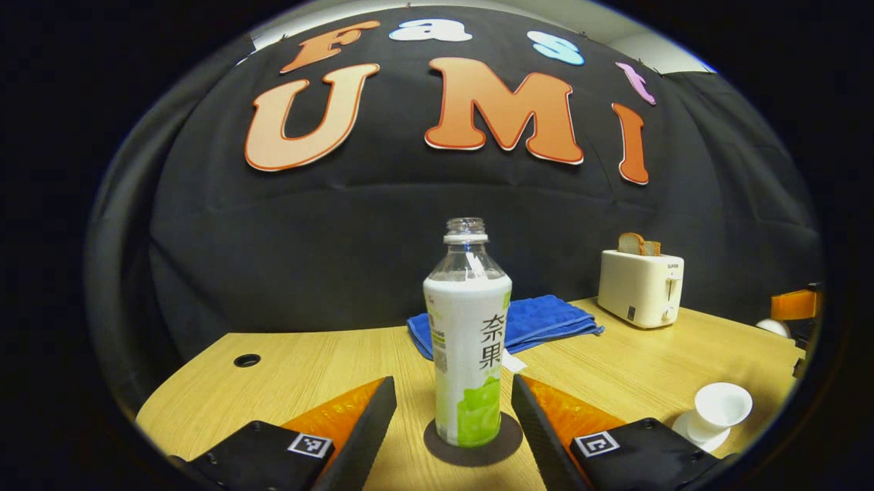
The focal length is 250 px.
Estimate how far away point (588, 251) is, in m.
0.578
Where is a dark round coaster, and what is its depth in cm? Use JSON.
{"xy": [476, 457], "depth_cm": 16.5}
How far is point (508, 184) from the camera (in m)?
0.474
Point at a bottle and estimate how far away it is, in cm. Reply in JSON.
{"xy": [466, 284], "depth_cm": 14.7}
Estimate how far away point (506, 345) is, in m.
0.387
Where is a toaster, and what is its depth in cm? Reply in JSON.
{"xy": [641, 281], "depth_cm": 39.5}
